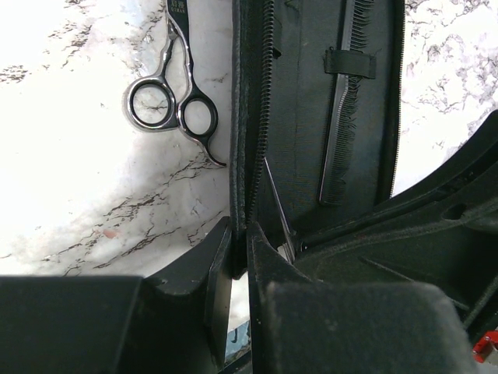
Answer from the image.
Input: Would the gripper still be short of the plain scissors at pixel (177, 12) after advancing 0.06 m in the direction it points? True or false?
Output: True
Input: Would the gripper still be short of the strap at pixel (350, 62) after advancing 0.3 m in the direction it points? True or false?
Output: False
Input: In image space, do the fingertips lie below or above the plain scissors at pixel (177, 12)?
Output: The fingertips appear below the plain scissors at pixel (177, 12) in the photo.
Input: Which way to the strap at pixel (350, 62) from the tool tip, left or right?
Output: Confirmed: right.
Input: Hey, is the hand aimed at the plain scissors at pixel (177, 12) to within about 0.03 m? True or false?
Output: False
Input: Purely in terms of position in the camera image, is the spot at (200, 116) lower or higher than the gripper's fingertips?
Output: The spot at (200, 116) is higher in the camera image.
